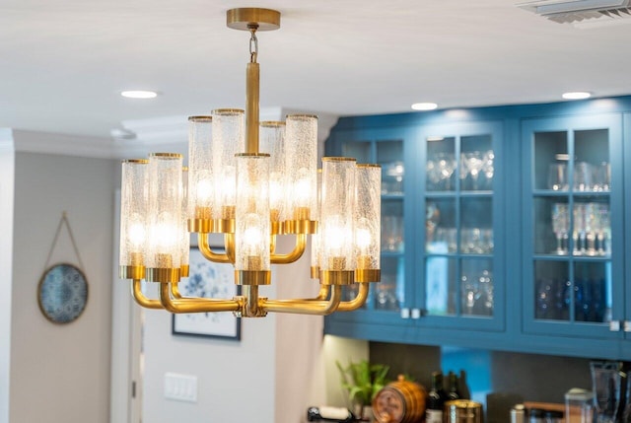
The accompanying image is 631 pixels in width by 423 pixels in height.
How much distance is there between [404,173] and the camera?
4.34 m

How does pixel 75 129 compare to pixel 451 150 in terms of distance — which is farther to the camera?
pixel 75 129

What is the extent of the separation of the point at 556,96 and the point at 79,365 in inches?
126

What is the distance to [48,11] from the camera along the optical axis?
240 centimetres

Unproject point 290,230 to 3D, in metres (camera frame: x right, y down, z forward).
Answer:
(-0.06, 0.05, 2.32)

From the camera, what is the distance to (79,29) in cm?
261

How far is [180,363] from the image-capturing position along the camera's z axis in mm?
4703

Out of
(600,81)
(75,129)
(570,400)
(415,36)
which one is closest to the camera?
(415,36)

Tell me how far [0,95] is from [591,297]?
258 cm

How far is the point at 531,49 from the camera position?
2.88 meters

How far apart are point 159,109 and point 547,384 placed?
224cm

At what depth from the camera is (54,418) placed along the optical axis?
5.32m

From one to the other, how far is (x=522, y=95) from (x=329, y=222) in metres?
1.82

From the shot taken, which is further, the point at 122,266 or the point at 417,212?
the point at 417,212

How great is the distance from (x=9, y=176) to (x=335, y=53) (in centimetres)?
286

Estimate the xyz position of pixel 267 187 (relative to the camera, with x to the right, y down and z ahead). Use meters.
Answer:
(-0.11, -0.06, 2.20)

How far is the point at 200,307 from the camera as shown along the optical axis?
7.42 ft

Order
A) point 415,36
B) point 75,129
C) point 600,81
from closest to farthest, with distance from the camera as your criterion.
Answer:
point 415,36, point 600,81, point 75,129

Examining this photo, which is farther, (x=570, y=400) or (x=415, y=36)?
(x=570, y=400)

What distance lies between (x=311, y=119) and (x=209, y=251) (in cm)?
45

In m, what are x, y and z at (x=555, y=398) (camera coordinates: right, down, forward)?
(1.14, 0.89, 4.41)

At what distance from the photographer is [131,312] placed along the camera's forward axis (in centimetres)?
559

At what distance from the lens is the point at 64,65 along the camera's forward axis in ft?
10.4
